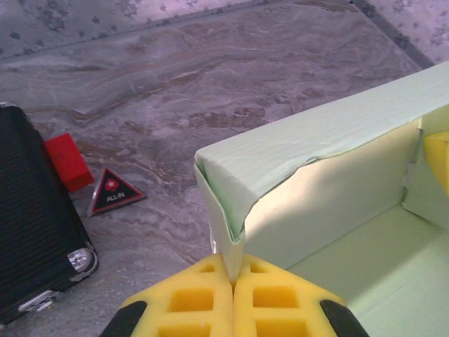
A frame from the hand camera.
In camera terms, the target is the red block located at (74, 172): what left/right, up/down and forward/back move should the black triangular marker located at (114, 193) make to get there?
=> Left by 0.038 m, up by 0.025 m, back by 0.019 m.
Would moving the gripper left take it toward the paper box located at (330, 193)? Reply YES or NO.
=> NO.
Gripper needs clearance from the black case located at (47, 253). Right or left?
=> Right.
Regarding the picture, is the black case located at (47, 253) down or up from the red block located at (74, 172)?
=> Down.
